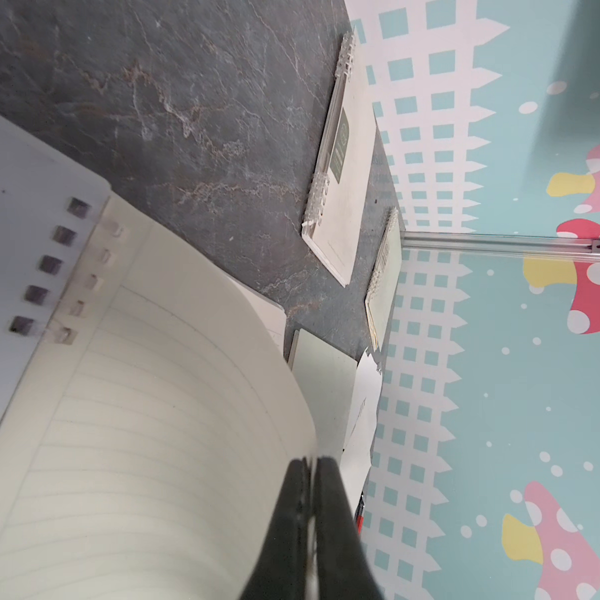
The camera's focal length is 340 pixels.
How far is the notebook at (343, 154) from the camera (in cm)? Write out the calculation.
True span ≈ 21.5 cm
Edges: (325, 265), (360, 53)
Span in pixels = √((360 - 325)² + (265 - 53)²) = 215 px
Depth = focal length × true span / span in pixels = 340 × 21.5 / 215 = 34.0 cm
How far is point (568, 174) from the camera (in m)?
0.552
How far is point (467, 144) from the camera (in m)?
0.536
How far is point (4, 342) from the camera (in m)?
0.111
